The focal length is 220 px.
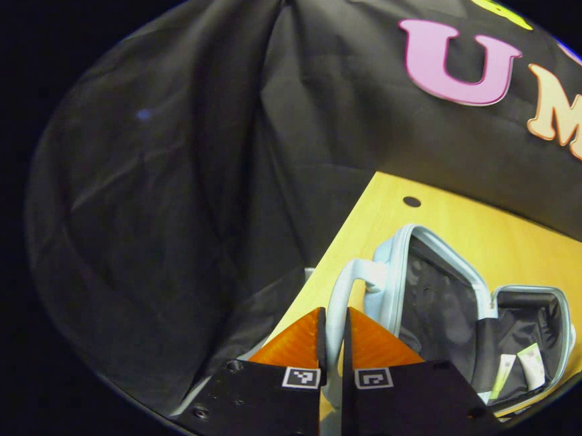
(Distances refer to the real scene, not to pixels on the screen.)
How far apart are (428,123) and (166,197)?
28.52 inches

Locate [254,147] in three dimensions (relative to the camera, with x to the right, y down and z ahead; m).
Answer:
(-0.129, -0.260, 0.662)

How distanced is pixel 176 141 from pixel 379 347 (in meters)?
0.53

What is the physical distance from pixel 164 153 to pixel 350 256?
0.47 meters

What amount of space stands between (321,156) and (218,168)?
358mm

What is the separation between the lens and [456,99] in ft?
1.19

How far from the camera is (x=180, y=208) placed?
482 mm

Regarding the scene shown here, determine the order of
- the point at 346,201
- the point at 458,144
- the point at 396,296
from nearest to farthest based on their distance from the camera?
the point at 396,296, the point at 458,144, the point at 346,201

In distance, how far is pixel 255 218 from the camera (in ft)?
2.49

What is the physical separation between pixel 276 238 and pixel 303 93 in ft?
2.02

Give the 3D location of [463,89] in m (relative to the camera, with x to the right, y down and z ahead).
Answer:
(0.426, -0.410, 0.326)

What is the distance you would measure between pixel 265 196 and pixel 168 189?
0.38 metres

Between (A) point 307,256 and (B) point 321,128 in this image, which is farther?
(A) point 307,256

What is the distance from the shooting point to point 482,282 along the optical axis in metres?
0.22

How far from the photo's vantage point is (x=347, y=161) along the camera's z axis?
71.0 cm

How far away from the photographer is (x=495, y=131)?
34.4cm

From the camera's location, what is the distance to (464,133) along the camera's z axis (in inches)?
16.41

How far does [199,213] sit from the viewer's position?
1.753 feet

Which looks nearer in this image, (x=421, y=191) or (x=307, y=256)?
(x=421, y=191)

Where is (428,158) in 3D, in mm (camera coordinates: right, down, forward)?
(415, -218, 538)

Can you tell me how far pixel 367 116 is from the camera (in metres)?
0.56

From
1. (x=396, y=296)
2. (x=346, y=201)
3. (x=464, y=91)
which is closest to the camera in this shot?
(x=396, y=296)
